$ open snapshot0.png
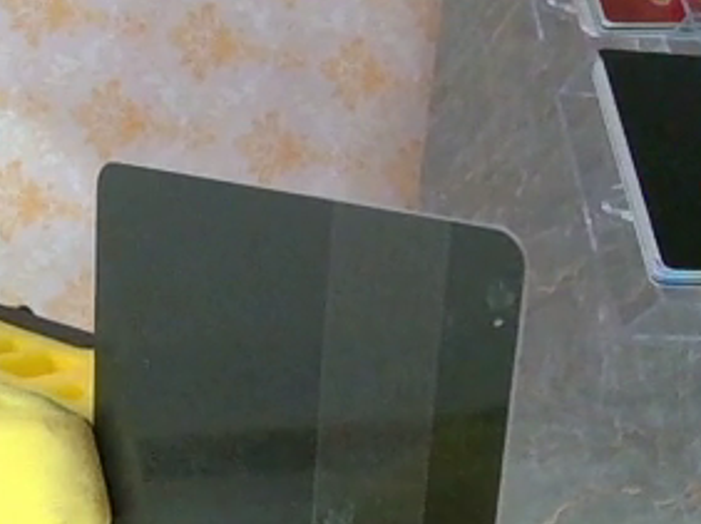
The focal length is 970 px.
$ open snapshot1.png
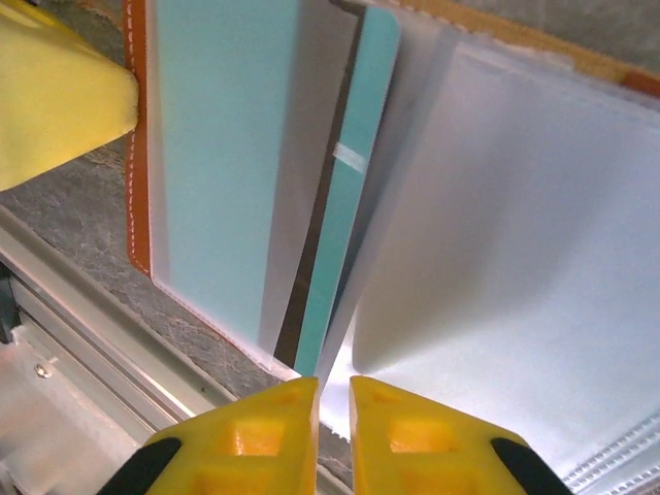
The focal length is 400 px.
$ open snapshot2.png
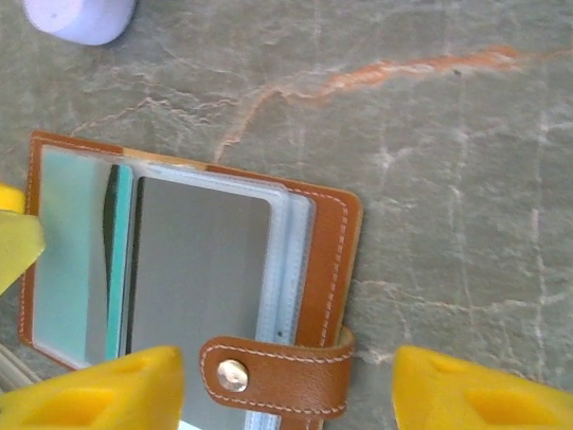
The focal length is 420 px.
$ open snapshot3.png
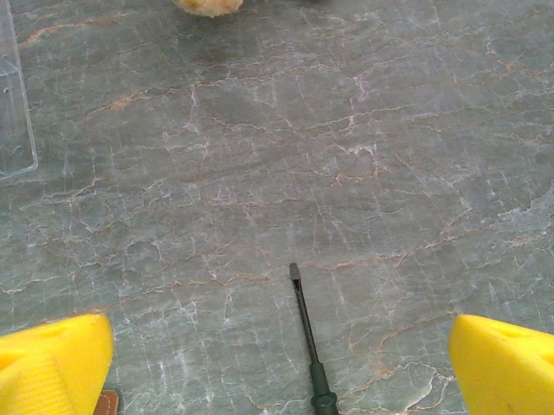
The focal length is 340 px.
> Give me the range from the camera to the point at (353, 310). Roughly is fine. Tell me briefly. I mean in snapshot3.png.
The point at (353, 310) sits about 0.23m away.
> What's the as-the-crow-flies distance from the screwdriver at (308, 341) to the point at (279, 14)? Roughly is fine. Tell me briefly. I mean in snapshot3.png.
I'd say 0.30m.
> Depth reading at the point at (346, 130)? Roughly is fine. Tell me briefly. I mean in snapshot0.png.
Roughly 0.78m from the viewpoint.
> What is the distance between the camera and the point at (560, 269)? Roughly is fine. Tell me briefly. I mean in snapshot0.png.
Maybe 0.52m.
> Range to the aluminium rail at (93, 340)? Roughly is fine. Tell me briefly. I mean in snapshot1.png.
It's 0.21m away.
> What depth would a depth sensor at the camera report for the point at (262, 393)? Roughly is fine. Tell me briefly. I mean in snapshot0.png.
That's 0.10m.
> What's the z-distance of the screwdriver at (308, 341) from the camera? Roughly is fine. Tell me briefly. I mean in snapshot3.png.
About 0.22m from the camera.
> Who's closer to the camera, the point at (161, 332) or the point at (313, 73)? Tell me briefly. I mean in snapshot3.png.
Should be the point at (161, 332).
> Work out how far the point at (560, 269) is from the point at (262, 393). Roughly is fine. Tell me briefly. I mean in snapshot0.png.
Roughly 0.44m.
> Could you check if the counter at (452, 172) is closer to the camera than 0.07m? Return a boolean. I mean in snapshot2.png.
false
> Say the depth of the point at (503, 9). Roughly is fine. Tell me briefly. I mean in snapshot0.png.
Depth: 0.62m.
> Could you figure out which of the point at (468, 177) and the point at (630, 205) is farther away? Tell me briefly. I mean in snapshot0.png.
The point at (468, 177) is the more distant one.
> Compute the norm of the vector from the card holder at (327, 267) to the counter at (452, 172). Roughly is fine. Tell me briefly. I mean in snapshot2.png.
That's roughly 0.04m.
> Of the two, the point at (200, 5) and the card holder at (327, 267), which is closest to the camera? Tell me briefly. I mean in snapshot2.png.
That's the card holder at (327, 267).
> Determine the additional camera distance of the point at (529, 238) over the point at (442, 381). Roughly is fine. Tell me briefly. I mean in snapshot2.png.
It's 0.03m deeper.
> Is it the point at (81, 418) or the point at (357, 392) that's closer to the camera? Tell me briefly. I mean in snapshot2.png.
The point at (81, 418) is closer.
